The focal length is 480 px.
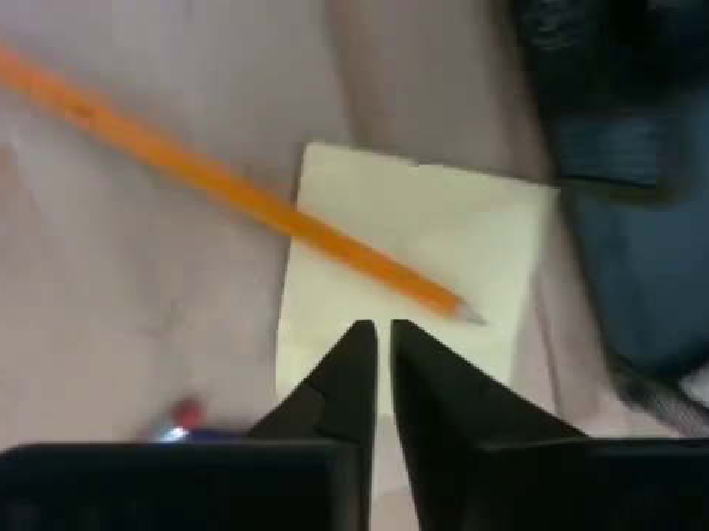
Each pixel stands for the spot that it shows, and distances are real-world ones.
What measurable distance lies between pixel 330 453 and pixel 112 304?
121mm

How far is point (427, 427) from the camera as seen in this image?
77 mm

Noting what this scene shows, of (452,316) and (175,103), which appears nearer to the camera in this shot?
(175,103)

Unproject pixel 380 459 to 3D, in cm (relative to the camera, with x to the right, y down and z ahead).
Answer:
(0.9, 6.5, 16.1)

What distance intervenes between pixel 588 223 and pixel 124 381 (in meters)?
0.150

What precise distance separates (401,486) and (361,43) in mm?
142

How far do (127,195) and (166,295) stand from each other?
0.098 ft

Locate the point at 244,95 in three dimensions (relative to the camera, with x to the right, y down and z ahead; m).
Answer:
(-0.030, -0.046, 0.128)

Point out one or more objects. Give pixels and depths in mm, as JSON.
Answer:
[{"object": "orange pencil", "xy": [172, 155], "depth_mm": 126}]

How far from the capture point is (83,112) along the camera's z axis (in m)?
0.121

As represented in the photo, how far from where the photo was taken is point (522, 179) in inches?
5.73

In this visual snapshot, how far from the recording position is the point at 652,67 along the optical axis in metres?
0.142

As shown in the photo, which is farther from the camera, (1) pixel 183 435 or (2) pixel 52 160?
(1) pixel 183 435

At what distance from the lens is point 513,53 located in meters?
0.136

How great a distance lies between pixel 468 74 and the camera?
13.6 centimetres

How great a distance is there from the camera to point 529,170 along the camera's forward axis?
0.477 ft

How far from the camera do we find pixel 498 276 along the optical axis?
0.150m
